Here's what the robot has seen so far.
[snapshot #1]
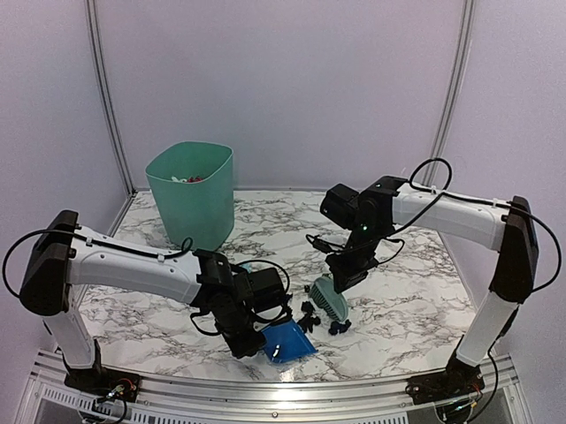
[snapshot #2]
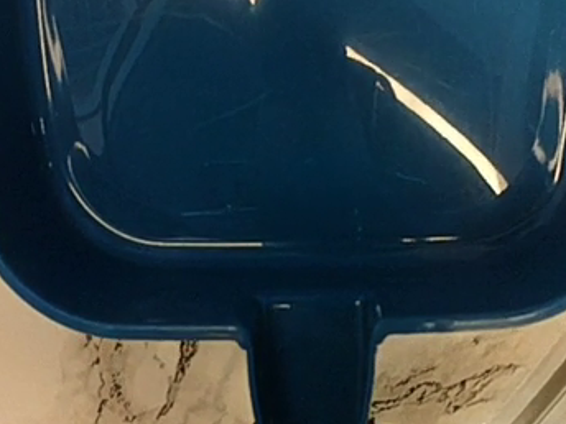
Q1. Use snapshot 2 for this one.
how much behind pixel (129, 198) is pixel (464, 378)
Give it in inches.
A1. 1.2 inches

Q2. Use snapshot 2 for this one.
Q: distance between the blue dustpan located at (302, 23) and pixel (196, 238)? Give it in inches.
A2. 1.7 inches

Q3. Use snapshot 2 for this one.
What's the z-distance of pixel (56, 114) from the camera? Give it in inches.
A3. 3.9 inches

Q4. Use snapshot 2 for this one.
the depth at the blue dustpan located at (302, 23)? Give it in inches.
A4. 3.7 inches

